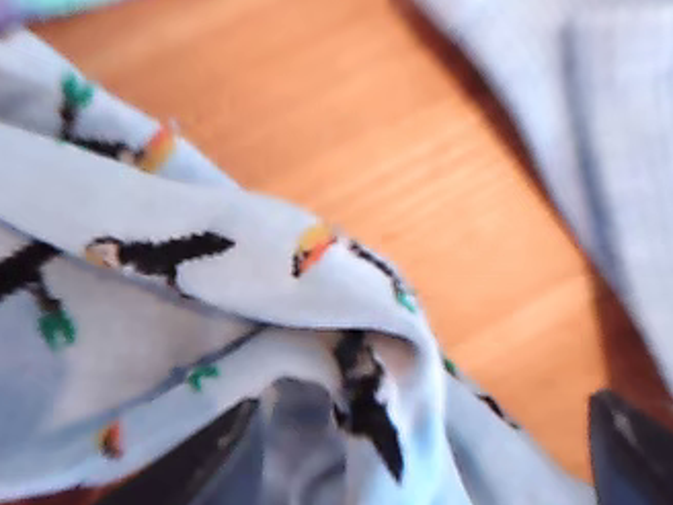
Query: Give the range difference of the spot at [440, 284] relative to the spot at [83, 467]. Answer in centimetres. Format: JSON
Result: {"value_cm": 3.5}
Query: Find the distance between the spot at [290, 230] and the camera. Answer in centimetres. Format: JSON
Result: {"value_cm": 15.1}
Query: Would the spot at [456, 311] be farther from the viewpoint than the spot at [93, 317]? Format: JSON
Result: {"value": true}
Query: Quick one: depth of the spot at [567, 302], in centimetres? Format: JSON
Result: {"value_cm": 20.5}
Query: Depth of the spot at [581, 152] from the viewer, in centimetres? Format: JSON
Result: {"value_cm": 19.5}
